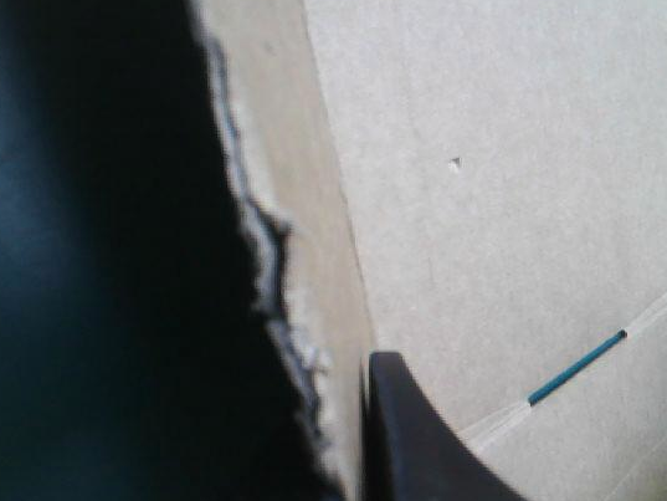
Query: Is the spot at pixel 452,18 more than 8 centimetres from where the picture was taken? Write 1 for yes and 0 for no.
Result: 1
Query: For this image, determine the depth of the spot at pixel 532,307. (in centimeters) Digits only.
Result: 21.5
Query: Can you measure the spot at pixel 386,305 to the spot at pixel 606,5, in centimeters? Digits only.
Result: 14.2
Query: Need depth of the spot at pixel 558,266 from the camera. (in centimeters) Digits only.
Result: 22.1
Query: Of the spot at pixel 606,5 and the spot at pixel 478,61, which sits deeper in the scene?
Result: spot at pixel 606,5
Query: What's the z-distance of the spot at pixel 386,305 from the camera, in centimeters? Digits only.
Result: 18.1
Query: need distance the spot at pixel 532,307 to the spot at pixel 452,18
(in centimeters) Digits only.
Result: 10.2
